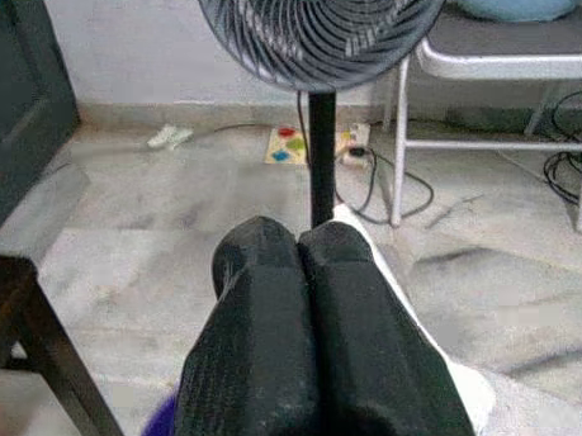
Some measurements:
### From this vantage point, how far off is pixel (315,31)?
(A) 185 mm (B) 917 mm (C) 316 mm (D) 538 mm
(D)

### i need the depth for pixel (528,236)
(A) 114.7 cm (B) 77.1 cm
(A)

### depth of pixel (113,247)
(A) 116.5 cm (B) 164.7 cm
(A)

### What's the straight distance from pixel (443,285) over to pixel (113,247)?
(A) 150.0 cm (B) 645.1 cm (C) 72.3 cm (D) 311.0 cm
(C)

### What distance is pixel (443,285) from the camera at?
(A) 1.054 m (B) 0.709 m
(A)

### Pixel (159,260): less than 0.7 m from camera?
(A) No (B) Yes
(A)

